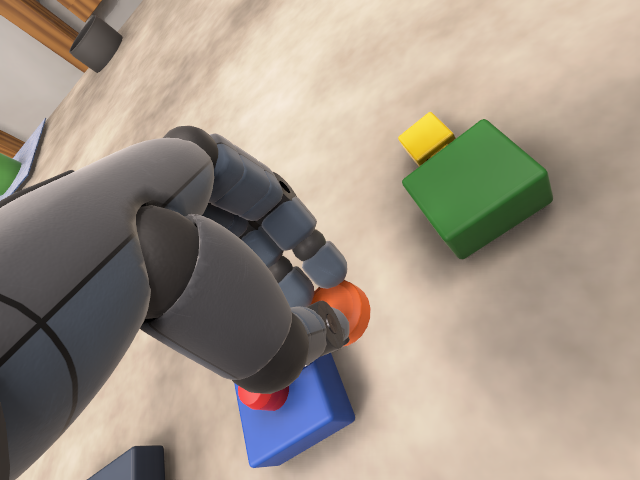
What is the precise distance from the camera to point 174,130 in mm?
109

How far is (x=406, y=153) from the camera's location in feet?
0.83

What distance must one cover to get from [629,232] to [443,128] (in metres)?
0.10

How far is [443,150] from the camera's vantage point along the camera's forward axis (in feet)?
0.65

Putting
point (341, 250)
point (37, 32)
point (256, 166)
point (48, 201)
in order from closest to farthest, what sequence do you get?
1. point (48, 201)
2. point (256, 166)
3. point (341, 250)
4. point (37, 32)

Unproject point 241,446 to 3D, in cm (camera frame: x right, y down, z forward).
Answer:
(-5.1, 13.4, 23.5)

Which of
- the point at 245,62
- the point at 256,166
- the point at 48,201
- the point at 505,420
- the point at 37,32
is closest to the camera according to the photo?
the point at 48,201

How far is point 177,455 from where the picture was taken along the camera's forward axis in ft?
0.86

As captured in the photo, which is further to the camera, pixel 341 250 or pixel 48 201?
pixel 341 250

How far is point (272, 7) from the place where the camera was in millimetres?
483

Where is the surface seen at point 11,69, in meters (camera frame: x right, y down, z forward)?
(-1.392, -0.769, 1.636)

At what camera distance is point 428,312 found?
0.652ft

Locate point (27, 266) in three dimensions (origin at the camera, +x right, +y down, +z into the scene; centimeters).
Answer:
(-3.9, 0.3, 4.8)

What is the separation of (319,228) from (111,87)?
808 millimetres

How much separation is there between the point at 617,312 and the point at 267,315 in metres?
0.15

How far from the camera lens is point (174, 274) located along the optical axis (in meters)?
0.07

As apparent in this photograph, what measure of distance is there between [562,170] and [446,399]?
0.13 m

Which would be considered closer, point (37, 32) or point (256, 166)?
point (256, 166)

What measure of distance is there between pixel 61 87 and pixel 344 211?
6.814 ft

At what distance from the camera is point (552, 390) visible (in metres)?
0.15

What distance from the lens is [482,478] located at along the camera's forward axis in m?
0.16

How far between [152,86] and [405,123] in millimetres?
565
